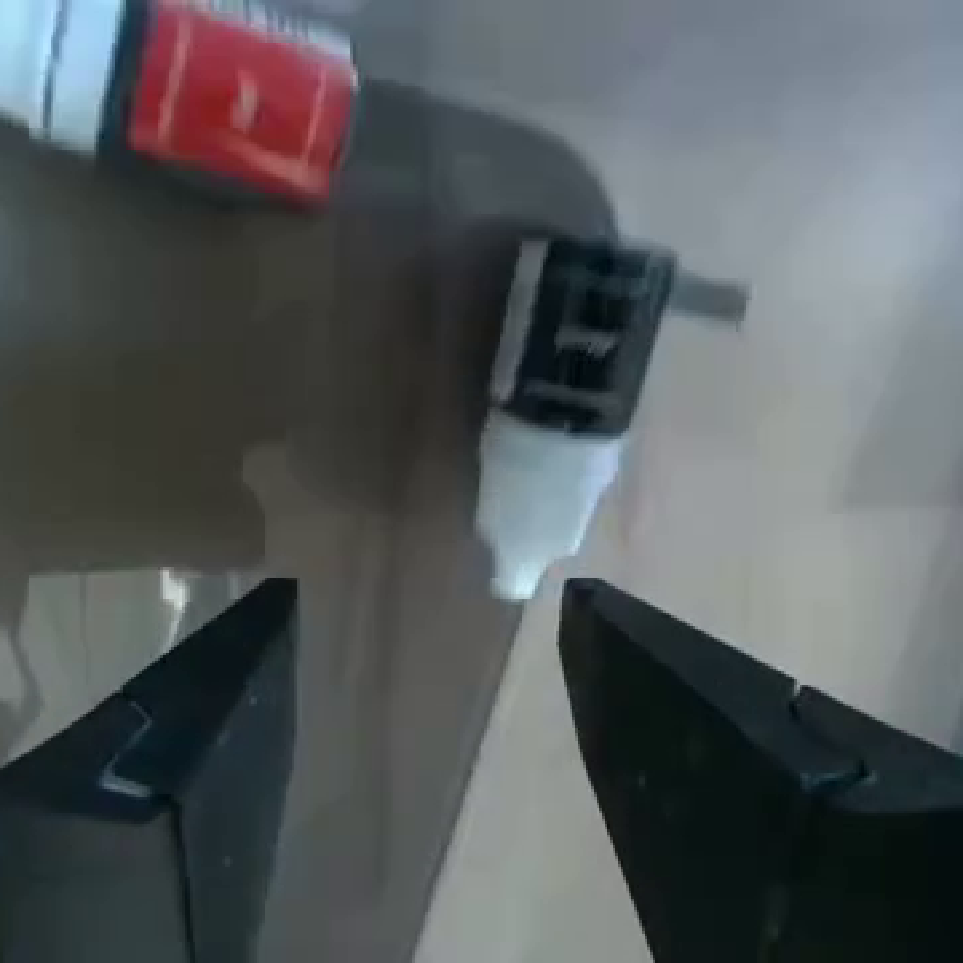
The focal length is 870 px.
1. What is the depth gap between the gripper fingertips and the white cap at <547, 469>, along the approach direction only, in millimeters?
12 mm
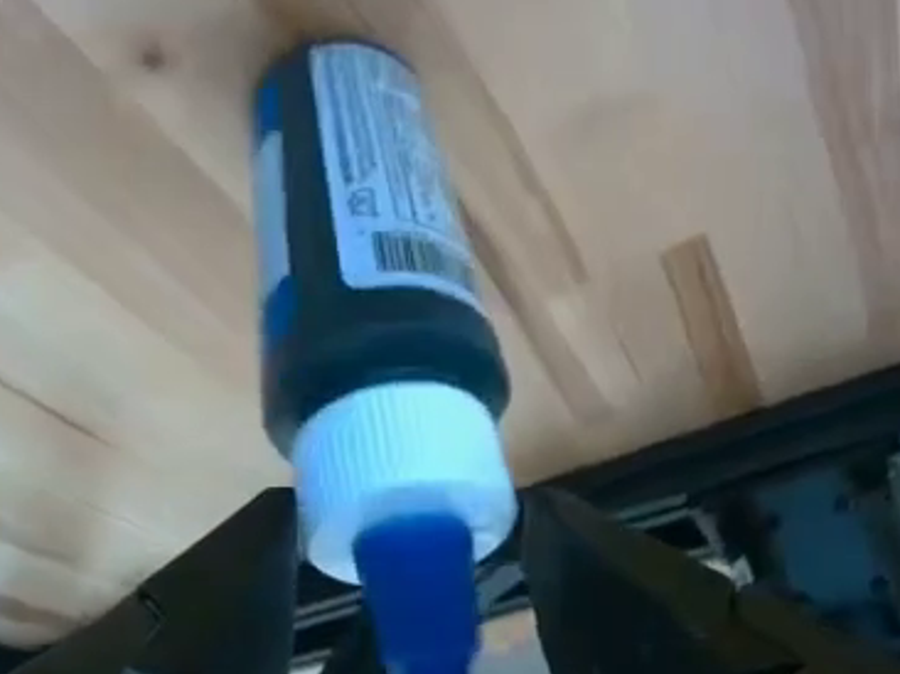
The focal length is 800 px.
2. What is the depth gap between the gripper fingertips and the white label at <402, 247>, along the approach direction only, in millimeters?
18 mm
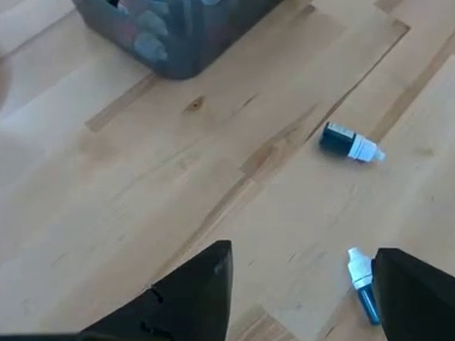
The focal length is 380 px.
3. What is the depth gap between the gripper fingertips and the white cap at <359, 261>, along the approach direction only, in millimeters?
120 mm
